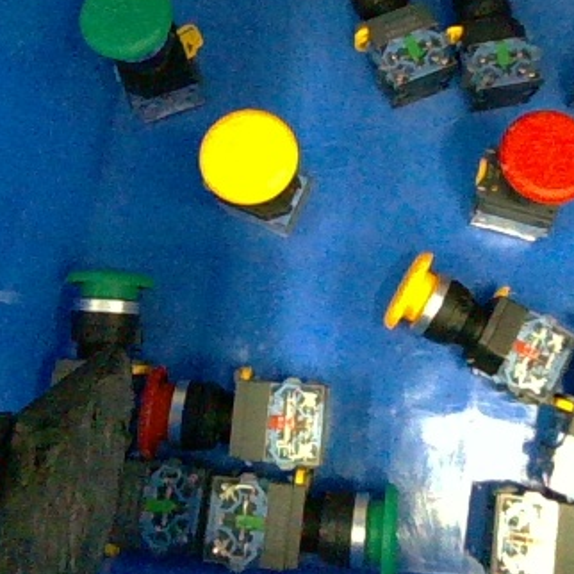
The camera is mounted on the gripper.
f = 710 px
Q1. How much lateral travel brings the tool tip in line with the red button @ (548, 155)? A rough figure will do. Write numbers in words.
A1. right seven centimetres

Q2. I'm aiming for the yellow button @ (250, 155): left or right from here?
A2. left

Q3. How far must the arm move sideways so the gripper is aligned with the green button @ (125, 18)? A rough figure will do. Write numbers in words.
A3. left ten centimetres

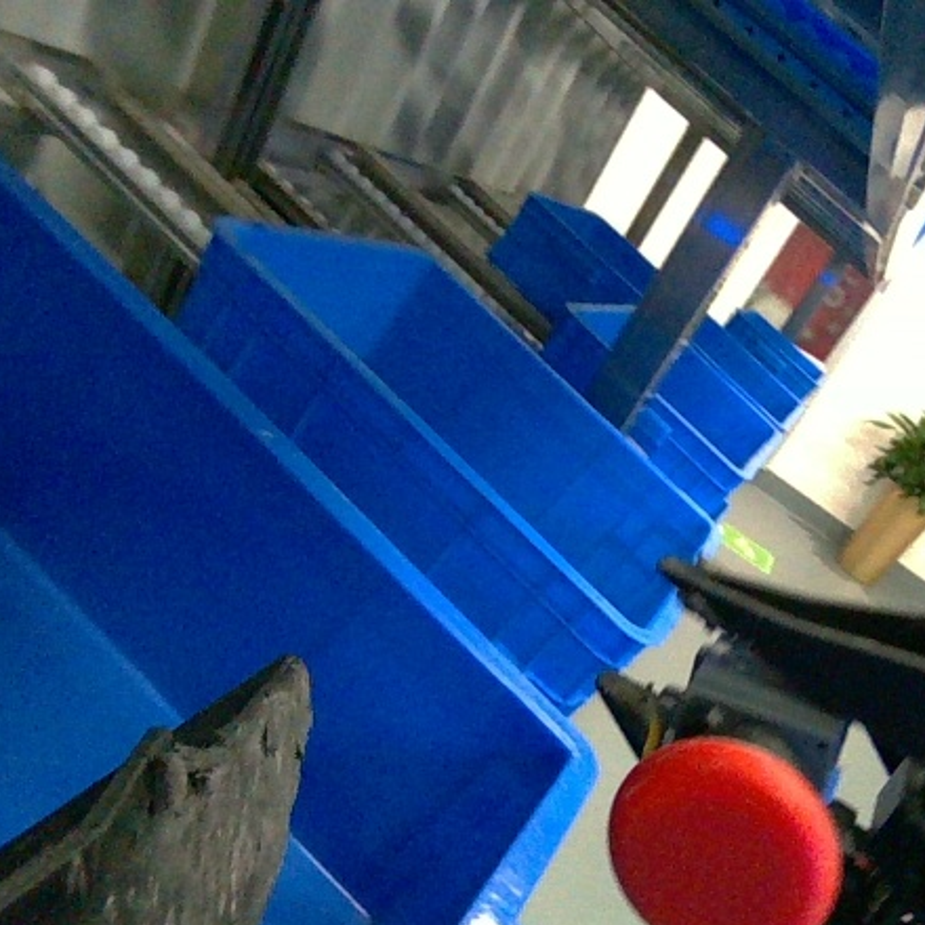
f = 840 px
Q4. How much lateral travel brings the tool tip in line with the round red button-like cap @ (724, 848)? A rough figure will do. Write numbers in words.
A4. right two centimetres

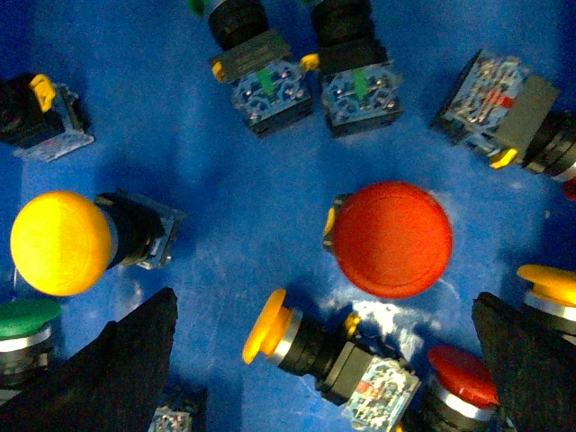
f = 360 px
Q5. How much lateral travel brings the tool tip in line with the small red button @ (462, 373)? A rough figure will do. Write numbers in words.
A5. right seven centimetres

